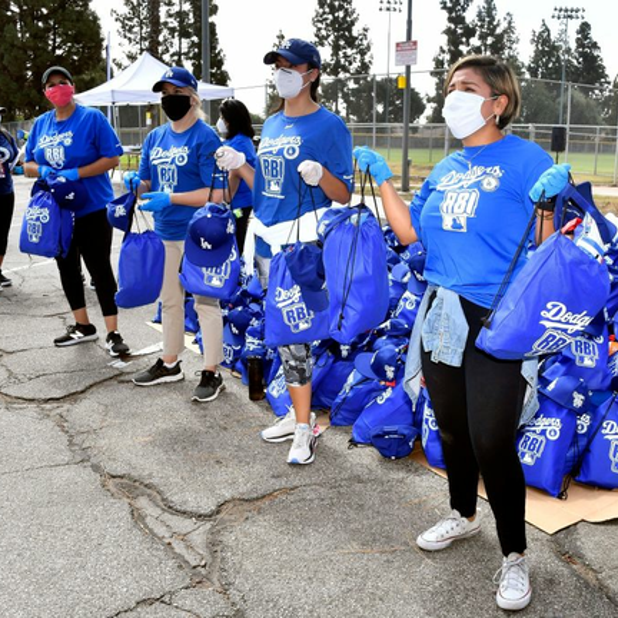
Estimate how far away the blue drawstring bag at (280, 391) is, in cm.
447.3
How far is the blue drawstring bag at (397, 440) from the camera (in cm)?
388.9
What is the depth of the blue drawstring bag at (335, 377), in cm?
451.2
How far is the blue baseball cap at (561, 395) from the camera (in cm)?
340.2
